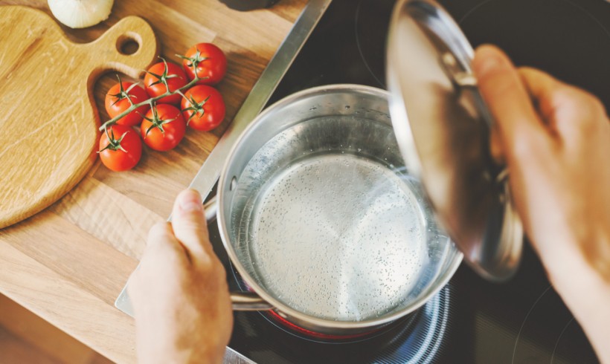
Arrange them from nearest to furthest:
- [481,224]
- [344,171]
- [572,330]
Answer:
[481,224] → [572,330] → [344,171]

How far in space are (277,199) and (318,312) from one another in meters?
0.19

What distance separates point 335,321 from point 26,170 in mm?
489

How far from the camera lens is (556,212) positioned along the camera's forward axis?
424 millimetres

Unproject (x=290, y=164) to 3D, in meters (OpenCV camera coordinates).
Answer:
(-0.02, -0.03, 0.73)

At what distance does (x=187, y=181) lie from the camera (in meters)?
0.67

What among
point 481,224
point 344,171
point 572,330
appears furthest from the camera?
point 344,171

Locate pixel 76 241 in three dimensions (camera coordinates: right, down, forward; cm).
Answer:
(-31, 8, 64)

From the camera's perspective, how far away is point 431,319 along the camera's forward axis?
607 mm

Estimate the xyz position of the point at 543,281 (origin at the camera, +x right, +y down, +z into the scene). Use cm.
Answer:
(32, 13, 62)

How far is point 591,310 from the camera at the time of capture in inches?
17.4

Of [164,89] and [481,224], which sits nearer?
[481,224]

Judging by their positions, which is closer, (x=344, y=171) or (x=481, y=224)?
(x=481, y=224)

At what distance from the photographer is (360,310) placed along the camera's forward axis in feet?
2.06

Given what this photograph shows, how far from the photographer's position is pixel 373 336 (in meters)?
0.61

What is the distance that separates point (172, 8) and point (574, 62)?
0.64 meters

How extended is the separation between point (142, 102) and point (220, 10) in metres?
0.21

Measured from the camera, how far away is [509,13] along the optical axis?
29.3 inches

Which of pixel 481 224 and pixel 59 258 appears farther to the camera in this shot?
pixel 59 258

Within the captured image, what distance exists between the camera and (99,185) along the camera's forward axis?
67cm

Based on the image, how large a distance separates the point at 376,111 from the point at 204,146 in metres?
0.26

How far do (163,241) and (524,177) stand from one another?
14.0 inches

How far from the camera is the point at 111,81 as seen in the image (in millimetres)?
716
